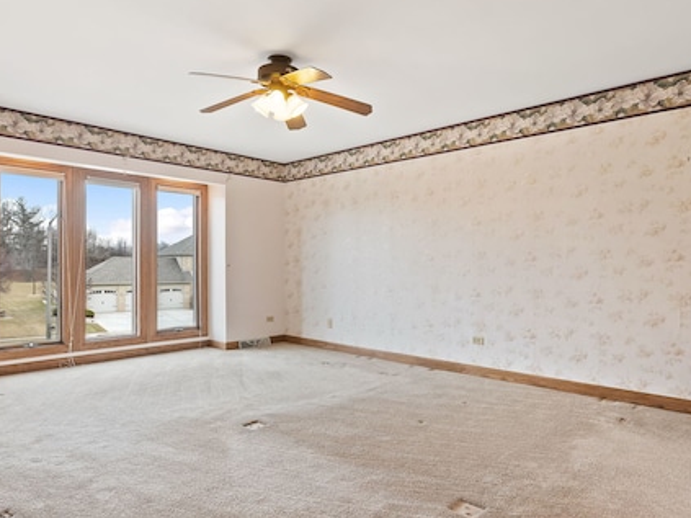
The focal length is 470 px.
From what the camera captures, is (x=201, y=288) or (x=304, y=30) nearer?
(x=304, y=30)

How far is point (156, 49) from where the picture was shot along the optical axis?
3.42 metres

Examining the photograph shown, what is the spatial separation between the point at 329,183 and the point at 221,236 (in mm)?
1657

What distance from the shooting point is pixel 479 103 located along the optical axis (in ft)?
15.1

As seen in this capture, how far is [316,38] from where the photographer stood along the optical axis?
3.23 m

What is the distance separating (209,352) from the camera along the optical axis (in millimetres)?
6329

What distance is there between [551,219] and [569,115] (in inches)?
38.6

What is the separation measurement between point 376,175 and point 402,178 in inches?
16.4

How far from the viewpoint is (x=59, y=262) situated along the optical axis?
5.44 meters

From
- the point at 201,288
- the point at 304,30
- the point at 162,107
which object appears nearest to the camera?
the point at 304,30

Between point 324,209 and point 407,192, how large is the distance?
141cm

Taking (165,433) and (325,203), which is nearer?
(165,433)

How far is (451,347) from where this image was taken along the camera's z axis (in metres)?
5.30

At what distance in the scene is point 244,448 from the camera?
9.76 ft

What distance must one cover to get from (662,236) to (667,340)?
0.86 metres

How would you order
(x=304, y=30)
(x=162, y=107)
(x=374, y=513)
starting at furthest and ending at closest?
(x=162, y=107)
(x=304, y=30)
(x=374, y=513)

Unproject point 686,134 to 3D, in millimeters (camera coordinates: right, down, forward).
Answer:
(2738, -993, 3789)

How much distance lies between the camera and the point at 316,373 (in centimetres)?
507

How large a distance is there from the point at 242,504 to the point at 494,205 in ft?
12.6

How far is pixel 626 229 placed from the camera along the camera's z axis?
13.4 ft

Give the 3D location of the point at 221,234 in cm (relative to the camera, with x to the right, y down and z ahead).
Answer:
(-171, -33, 658)

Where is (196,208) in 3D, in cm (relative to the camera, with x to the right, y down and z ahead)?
(-210, -71, 676)
